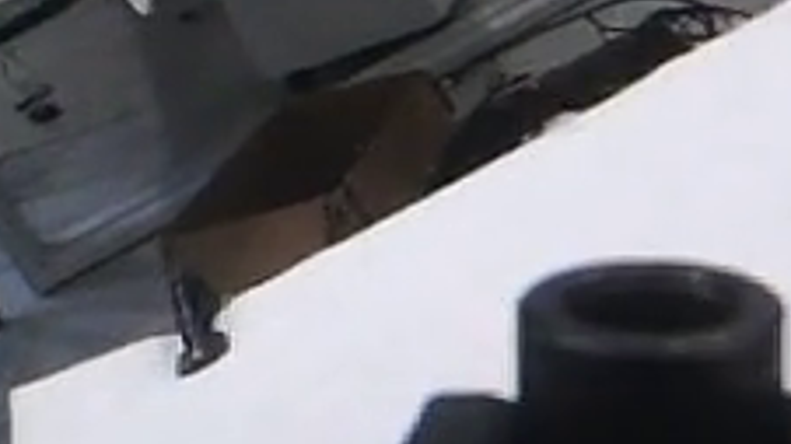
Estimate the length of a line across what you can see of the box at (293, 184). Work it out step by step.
Real size ≈ 40.1 cm
Edges: (166, 254), (446, 102)
Size in the image = √((446 - 166)² + (254 - 102)²) = 319 px
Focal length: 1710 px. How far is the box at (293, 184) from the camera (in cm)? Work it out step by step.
Distance from the camera = focal length × real size / size in the image = 1710 × 40.1 / 319 = 215.0 cm
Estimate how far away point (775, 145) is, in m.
0.66
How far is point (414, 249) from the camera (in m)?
0.71
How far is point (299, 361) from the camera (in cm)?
66.5
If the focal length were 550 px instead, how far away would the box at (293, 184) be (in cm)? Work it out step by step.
Distance from the camera = focal length × real size / size in the image = 550 × 40.1 / 319 = 69.1 cm
